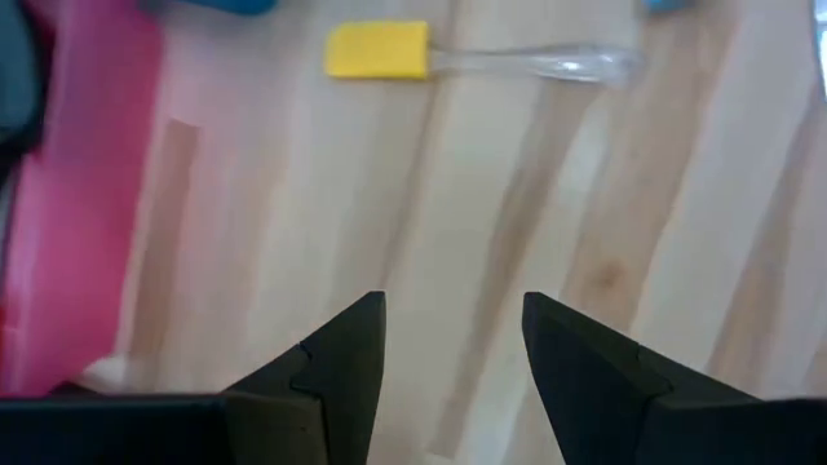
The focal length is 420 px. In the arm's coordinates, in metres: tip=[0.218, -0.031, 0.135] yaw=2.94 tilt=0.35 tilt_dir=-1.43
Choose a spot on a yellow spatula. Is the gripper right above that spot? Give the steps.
Yellow spatula: at (377, 49)
Spot straight below the gripper: (464, 264)
Gap right in the image ≈ -0.049 m
Gap up in the image ≈ 0.123 m
Image right, in the arm's axes = (cos(yaw), sin(yaw)) = (cos(2.94), sin(2.94)) = (-0.980, 0.200)
Image up, in the arm's axes = (-sin(yaw), cos(yaw)) = (-0.200, -0.980)
Move = gap right × image right + gap up × image up = -0.049 × (-0.980, 0.200) + 0.123 × (-0.200, -0.980) = (0.023, -0.130) m
Goal = tip + move = (0.218, -0.031) + (0.023, -0.130) = (0.241, -0.161) m
Distance to move = √(0.023² + (-0.130)²) = 0.132 m
Lined up (within 0.02 m)? 0.132 ≥ 0.02, so no
